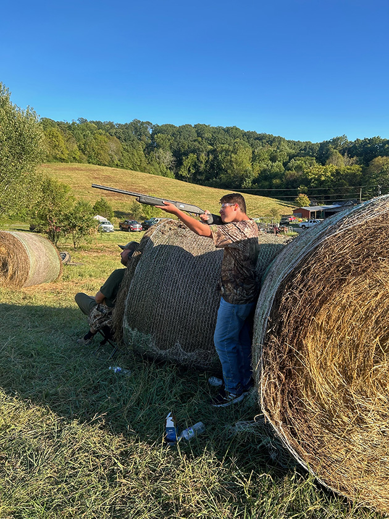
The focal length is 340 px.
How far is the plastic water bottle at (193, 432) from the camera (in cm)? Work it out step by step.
Edge pixels: (179, 439), (204, 425)
Physical size ≈ 27.1 cm
Apparent size = √((204 − 179)² + (439 − 425)²) = 29 px
Depth = focal length × physical size / apparent size = 340 × 27.1 / 29 = 317.7 cm
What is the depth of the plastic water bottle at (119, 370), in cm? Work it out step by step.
Edge pixels: (108, 367), (130, 374)
Physical size ≈ 28.8 cm
Apparent size = √((130 − 108)² + (374 − 367)²) = 23 px
Depth = focal length × physical size / apparent size = 340 × 28.8 / 23 = 425.7 cm
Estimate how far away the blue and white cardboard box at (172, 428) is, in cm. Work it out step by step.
Edge pixels: (169, 412), (174, 444)
Physical size ≈ 29.4 cm
Apparent size = √((174 − 169)² + (444 − 412)²) = 32 px
Depth = focal length × physical size / apparent size = 340 × 29.4 / 32 = 312.4 cm
